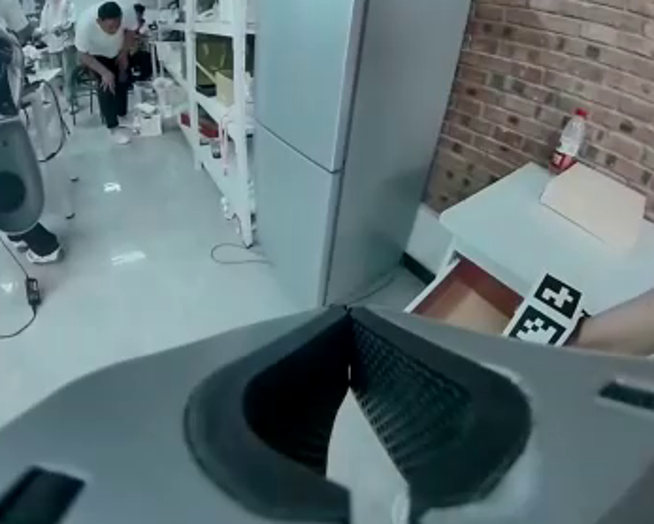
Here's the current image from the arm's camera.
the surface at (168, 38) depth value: 2179 mm
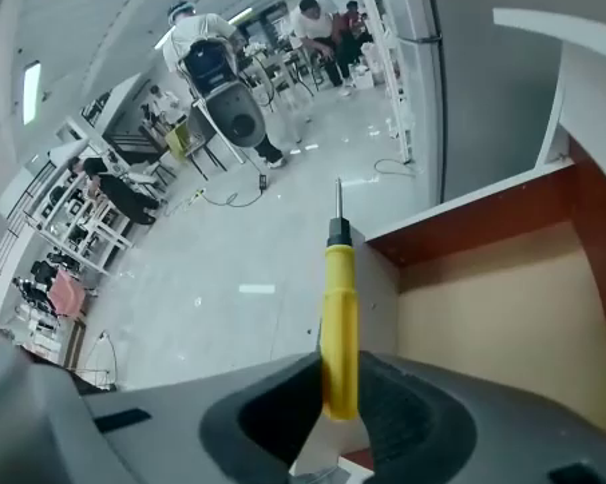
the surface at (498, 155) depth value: 402 mm
